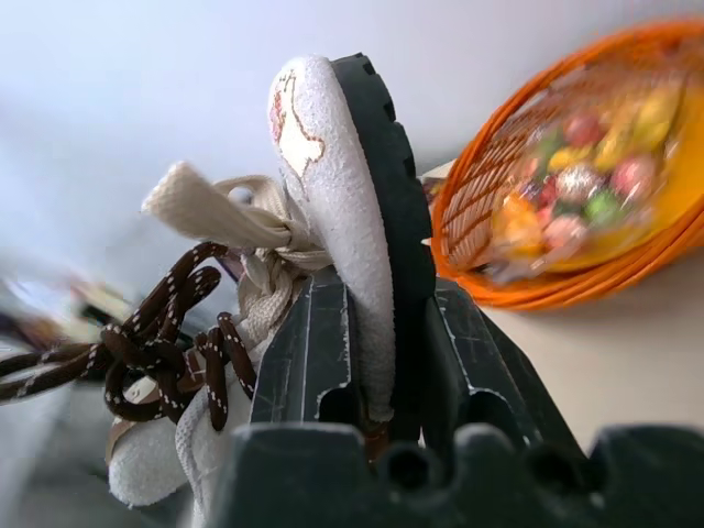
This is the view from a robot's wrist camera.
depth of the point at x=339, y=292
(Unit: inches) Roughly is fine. ~3 inches
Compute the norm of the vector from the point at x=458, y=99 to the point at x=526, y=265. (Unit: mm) ~273 millimetres
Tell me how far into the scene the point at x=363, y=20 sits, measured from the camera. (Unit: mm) ~500 millimetres
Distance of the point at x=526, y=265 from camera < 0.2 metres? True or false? false
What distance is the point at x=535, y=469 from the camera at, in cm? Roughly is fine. ~6 centimetres
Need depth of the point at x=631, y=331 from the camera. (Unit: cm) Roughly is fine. ~30 centimetres
